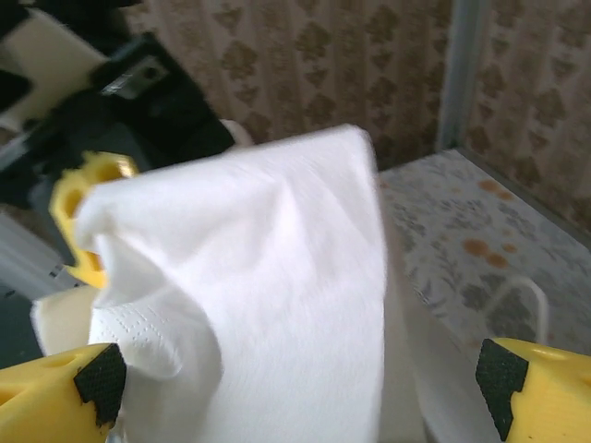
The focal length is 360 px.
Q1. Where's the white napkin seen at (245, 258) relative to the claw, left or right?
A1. Left, that's it.

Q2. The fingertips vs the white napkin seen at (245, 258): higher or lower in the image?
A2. The fingertips are lower in the image.

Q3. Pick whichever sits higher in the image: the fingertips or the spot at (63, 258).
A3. The spot at (63, 258) is higher in the image.

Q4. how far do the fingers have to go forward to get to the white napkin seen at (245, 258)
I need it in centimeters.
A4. 2.4cm forward.

